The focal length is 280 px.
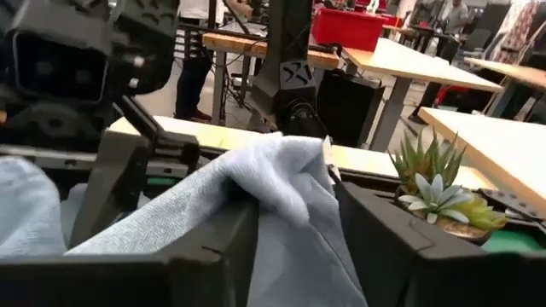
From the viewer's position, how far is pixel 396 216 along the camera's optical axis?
0.245 ft

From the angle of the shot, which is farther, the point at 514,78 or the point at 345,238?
the point at 514,78

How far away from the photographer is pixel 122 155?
17.2cm

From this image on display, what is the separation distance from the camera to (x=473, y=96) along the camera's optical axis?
3070 mm

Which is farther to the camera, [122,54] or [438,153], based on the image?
[438,153]

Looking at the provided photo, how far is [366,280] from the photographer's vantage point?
3.31 inches

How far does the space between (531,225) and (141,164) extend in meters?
0.507

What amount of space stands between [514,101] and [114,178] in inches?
128.00

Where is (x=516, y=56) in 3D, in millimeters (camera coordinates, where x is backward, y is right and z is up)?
(-2615, 2327, 935)

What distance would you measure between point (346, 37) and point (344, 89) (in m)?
0.602

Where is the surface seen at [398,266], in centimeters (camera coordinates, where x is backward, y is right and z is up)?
(-6.6, 3.0, -2.7)

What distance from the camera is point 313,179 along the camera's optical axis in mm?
109

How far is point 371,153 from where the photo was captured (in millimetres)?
541

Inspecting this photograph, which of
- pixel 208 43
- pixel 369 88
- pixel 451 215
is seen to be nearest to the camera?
pixel 451 215

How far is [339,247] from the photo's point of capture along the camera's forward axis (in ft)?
0.371

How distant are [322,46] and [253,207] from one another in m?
1.735

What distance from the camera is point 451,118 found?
736mm

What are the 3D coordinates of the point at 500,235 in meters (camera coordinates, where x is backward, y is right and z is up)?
(-0.384, 0.319, -0.114)

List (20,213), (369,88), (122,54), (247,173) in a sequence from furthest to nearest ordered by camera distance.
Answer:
(369,88)
(122,54)
(20,213)
(247,173)

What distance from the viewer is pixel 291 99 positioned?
32.0cm

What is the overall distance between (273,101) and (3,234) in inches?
10.08

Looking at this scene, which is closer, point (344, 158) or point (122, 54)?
point (122, 54)

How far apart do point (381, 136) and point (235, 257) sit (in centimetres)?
208.3
